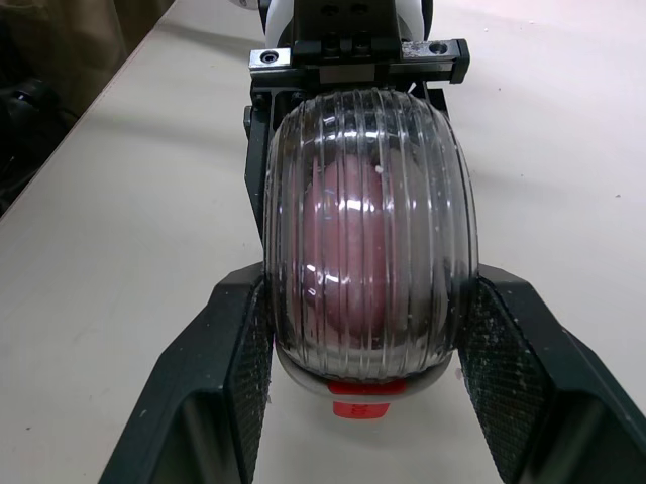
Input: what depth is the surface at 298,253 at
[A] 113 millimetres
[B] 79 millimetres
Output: B
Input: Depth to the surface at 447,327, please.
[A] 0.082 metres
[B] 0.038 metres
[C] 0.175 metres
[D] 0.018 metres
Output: A
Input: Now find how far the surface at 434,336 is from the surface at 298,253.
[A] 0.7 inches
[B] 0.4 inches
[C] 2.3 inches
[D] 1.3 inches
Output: D
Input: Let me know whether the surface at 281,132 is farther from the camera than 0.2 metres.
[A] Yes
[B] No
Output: B
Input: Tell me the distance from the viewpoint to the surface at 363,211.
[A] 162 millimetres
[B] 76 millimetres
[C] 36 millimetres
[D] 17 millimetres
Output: B
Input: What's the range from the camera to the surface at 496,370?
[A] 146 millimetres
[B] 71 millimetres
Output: B
